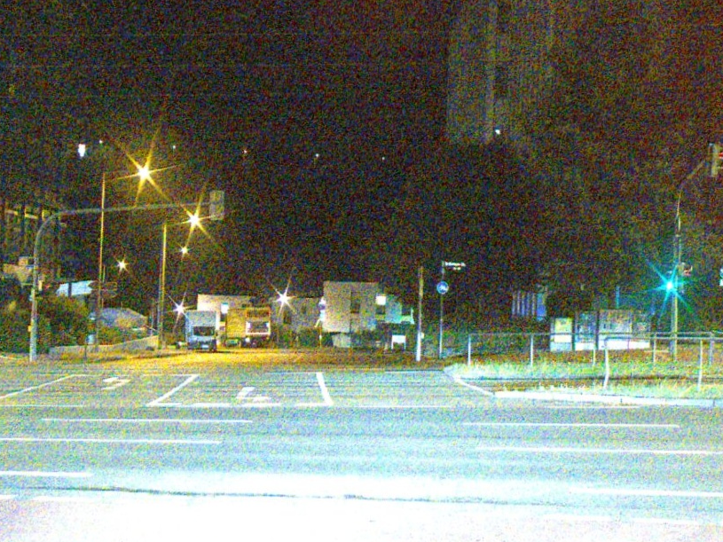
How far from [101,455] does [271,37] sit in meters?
13.7

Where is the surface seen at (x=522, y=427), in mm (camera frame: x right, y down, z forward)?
(2184, 2023, 19342)

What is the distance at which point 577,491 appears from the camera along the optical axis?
1296 centimetres

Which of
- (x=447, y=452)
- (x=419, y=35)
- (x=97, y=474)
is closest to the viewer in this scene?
(x=97, y=474)

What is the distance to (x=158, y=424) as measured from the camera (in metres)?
19.7

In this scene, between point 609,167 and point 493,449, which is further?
point 609,167

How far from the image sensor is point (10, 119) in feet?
222

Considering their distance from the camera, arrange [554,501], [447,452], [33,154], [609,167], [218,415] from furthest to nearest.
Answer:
[33,154] → [609,167] → [218,415] → [447,452] → [554,501]

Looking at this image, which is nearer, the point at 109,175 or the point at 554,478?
the point at 554,478

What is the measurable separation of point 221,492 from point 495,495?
2.41 m

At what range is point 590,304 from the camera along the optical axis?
6120 cm

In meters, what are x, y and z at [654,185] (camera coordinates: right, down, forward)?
(10.44, -2.90, 50.78)

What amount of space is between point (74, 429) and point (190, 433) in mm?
1619

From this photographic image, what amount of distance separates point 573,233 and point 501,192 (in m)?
4.34

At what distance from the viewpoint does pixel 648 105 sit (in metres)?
52.3

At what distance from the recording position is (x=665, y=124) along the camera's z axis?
5655cm

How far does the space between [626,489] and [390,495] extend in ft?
7.68

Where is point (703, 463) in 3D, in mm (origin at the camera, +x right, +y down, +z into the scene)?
(3731, 2004, 15502)

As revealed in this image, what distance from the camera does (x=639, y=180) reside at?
5137 cm

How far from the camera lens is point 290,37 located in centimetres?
2764

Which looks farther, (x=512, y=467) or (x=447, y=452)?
(x=447, y=452)

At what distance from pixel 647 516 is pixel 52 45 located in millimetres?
71060

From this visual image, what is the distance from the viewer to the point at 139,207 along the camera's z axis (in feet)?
172
